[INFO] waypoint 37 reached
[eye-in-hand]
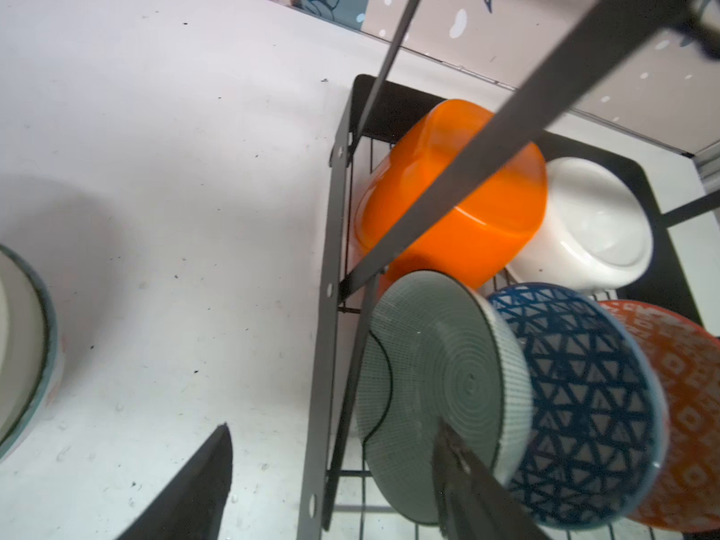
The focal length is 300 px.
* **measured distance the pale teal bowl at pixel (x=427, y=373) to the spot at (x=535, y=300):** 8.1cm
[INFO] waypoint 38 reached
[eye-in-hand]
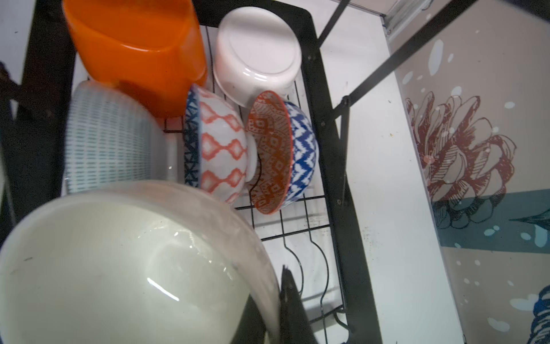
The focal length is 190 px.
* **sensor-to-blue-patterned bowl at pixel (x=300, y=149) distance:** 15.5cm
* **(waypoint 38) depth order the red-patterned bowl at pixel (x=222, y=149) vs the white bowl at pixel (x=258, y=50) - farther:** the white bowl
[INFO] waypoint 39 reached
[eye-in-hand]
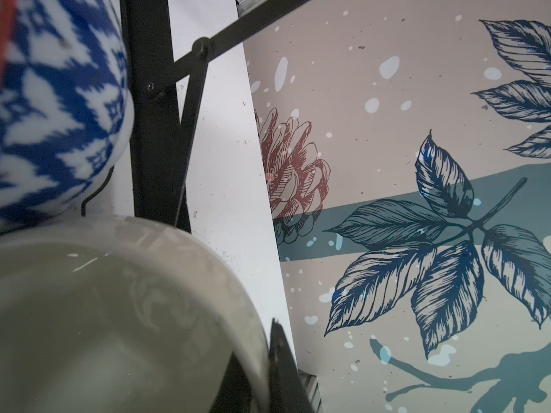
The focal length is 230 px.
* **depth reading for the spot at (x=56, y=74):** 6.2cm
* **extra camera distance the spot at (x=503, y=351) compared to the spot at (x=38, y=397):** 26.2cm
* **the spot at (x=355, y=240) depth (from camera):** 43.2cm
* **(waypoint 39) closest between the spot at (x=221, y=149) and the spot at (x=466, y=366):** the spot at (x=221, y=149)
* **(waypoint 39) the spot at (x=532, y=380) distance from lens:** 34.3cm
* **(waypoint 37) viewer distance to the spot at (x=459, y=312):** 15.4cm
